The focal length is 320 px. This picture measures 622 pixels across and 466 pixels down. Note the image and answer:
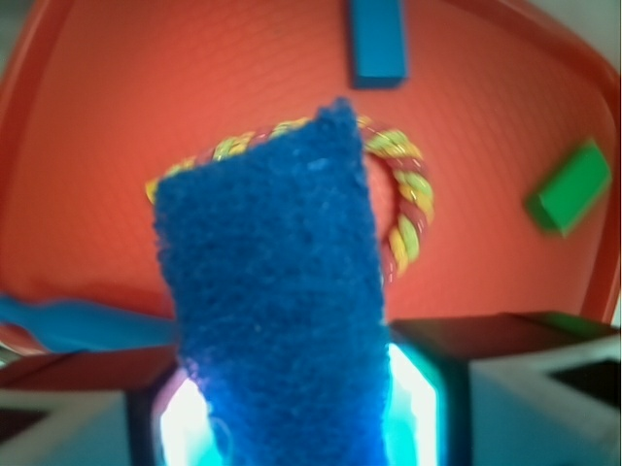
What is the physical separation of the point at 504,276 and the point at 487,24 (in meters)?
0.158

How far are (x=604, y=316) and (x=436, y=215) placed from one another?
136mm

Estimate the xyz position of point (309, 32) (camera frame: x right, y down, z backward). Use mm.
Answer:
(8, -119, -180)

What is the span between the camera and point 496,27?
0.185 m

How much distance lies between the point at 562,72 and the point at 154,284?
29.2 centimetres

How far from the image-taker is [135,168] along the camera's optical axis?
0.596 ft

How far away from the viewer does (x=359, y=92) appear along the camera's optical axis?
184mm

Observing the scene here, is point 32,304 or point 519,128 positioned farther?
point 519,128

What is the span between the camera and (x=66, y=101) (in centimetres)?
17.7

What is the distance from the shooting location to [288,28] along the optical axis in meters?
0.180

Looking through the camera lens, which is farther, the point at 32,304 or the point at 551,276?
the point at 551,276

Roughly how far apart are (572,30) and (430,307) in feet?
0.670

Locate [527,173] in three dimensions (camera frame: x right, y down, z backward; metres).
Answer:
(0.145, -0.040, -0.192)

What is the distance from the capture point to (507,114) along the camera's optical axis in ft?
0.621

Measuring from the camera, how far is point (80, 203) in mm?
182

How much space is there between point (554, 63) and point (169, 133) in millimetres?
247

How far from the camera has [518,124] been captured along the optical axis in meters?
0.190

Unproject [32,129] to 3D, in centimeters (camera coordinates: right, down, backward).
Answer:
(-15.7, -6.5, -17.8)

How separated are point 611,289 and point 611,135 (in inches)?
4.15

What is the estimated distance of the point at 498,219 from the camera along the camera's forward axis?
19.3 cm
